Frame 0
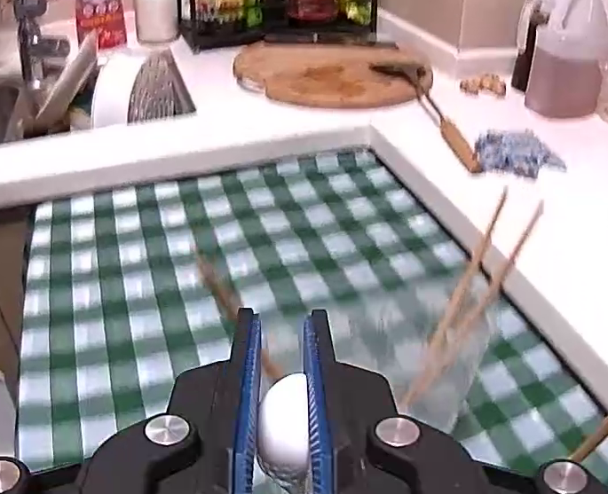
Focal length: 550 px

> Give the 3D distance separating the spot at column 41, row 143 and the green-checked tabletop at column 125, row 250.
Around 0.249 meters.
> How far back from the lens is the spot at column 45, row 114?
It's 0.810 meters away.
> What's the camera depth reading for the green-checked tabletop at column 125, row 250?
Roughly 0.606 meters.
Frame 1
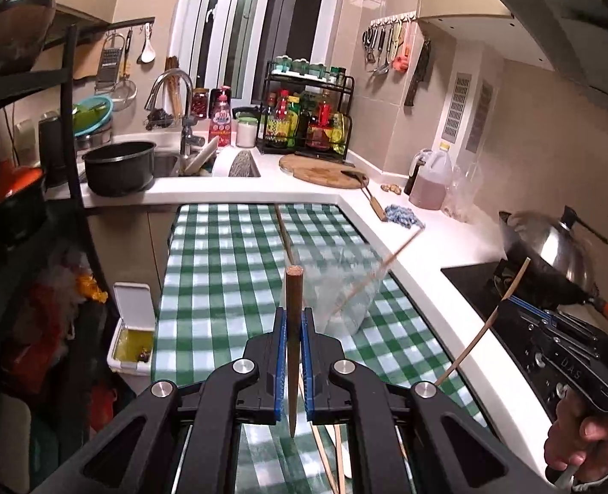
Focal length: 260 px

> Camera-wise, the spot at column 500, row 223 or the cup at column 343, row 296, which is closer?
The cup at column 343, row 296.
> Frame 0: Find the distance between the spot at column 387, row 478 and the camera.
The spot at column 387, row 478 sits about 0.076 meters away.
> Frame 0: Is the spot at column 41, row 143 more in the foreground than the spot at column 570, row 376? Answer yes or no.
No.
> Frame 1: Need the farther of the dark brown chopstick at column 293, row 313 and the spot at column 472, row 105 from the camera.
The spot at column 472, row 105 is further.
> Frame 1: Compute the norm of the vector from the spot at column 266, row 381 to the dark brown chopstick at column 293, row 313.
Straight line: 0.041 meters.
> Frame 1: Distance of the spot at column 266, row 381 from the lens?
It's 0.073 meters away.
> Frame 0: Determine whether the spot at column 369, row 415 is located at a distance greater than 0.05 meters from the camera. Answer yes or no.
Yes.
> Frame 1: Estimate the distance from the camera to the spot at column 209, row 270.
0.503 meters from the camera.
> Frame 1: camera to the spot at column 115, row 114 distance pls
Depth: 0.874 meters.
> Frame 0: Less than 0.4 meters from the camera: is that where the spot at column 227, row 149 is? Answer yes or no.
No.
